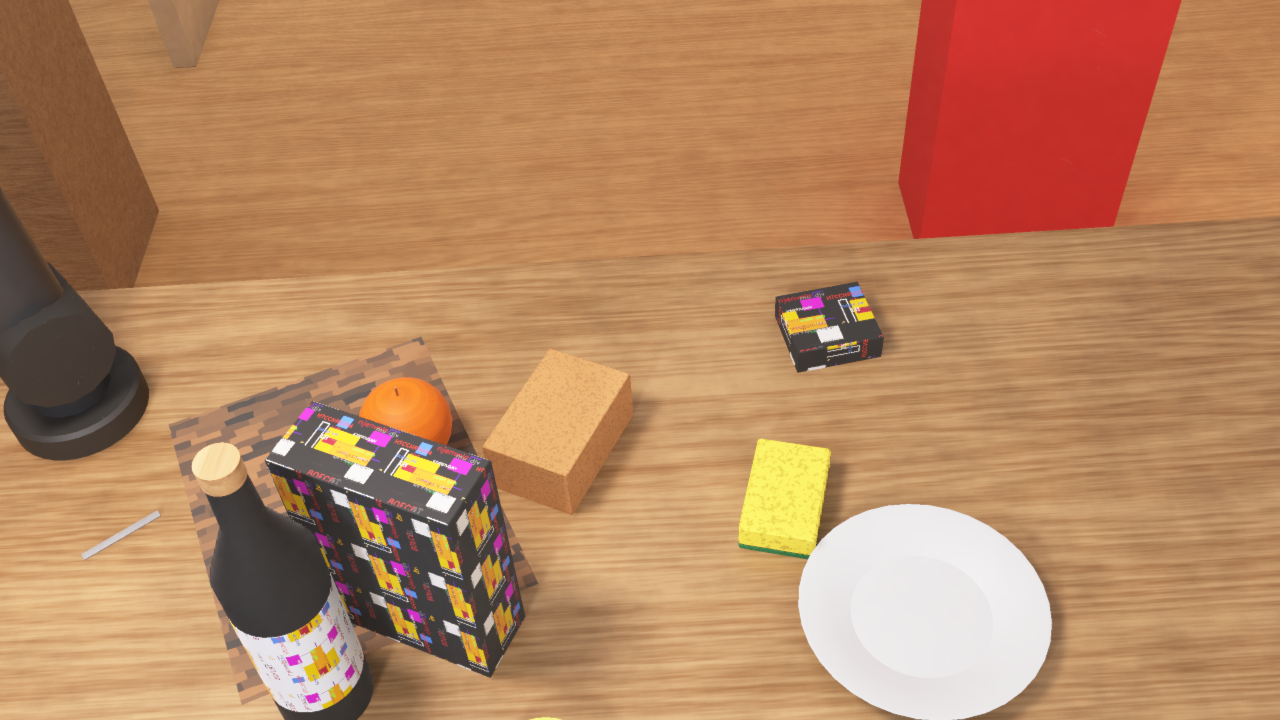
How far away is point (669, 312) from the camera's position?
128.9 centimetres

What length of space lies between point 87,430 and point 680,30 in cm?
232.7

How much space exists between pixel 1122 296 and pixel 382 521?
2.579 ft

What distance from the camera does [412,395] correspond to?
3.700 feet

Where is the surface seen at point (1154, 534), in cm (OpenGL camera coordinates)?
(43.9, -14.9, -108.1)

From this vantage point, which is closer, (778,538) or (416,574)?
(416,574)

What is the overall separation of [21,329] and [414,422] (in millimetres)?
345

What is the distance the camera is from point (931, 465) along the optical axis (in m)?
1.14

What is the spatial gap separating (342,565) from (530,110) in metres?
2.18

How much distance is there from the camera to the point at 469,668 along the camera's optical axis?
1023 millimetres

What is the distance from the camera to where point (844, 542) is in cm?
107.3

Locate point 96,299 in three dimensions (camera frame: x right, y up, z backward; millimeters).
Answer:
(-577, 64, -1345)

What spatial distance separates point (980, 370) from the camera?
121.6cm

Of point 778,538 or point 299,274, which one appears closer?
point 778,538

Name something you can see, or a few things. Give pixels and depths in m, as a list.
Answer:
- plate (925,612): 1.036 m

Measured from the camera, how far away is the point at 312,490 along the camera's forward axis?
2.992ft

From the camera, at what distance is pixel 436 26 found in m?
3.30

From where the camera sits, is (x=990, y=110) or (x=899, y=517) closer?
(x=899, y=517)
